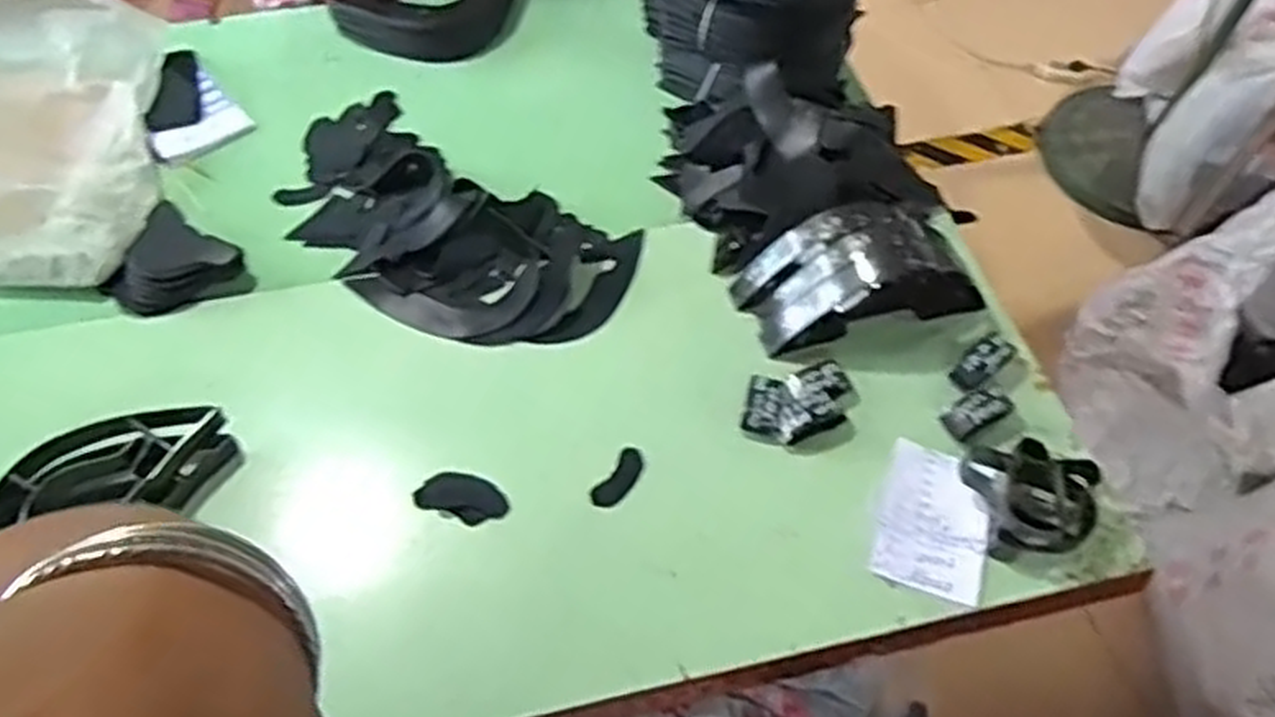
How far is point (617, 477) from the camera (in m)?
0.940
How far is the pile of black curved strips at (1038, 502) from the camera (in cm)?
91.6
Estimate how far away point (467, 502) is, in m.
0.918
